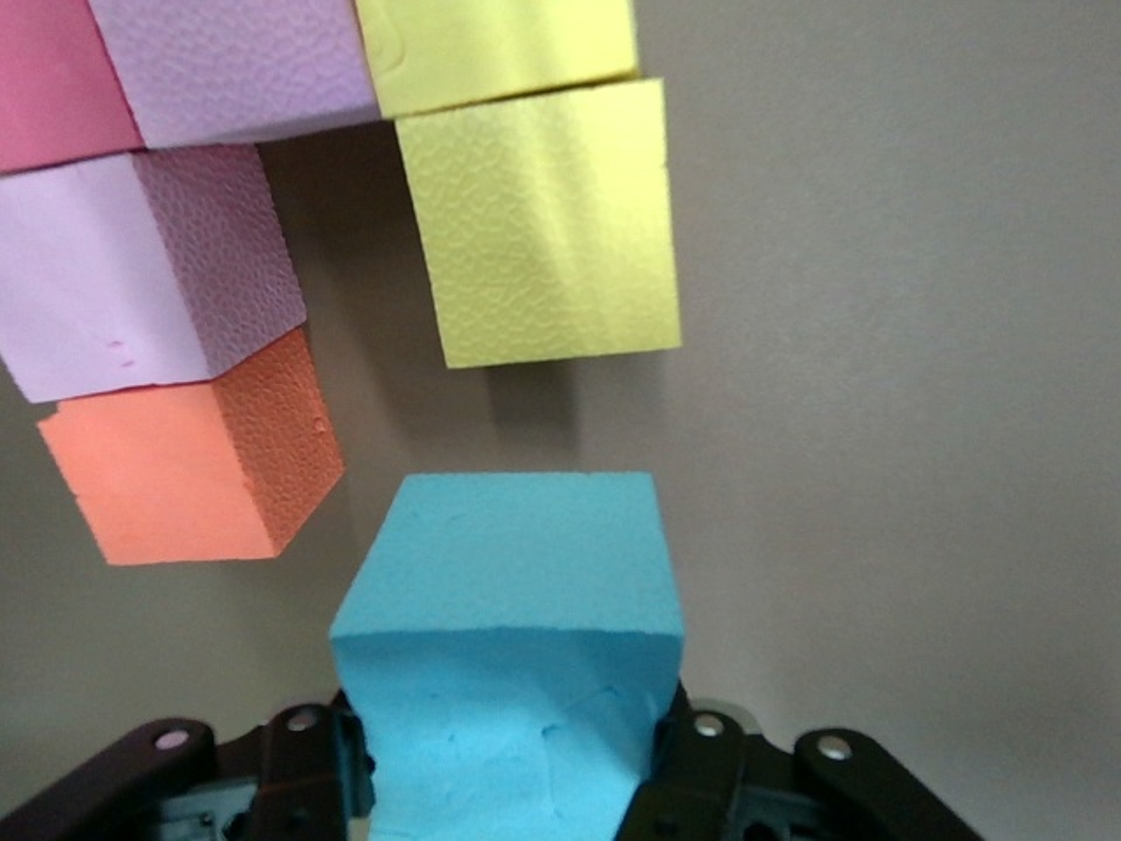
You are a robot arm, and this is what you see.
The yellow block at (x=538, y=191) wider than 3 cm? -> Yep.
To end up at the yellow block at (x=538, y=191), should the purple block at (x=146, y=267) be nudged left or right? -> Right.
The purple block at (x=146, y=267) won't move. To reach it, does the orange block at (x=200, y=472) go up or down in the image? -> Up.
